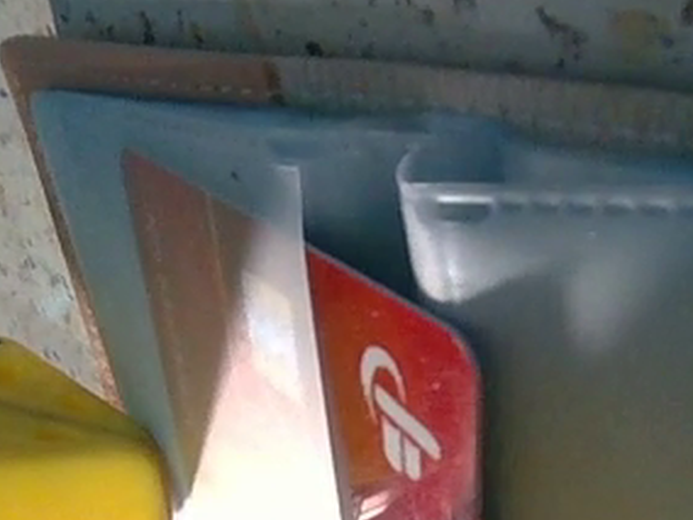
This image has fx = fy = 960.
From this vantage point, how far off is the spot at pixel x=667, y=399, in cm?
Around 6.1 cm.
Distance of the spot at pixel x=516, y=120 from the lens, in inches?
Around 2.8 in.
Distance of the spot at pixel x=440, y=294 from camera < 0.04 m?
No.
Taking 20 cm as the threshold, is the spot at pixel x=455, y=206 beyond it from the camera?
No.
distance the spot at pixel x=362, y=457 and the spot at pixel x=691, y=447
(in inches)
Around 1.4 in.
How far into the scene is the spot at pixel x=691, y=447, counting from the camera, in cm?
Around 6.0 cm.
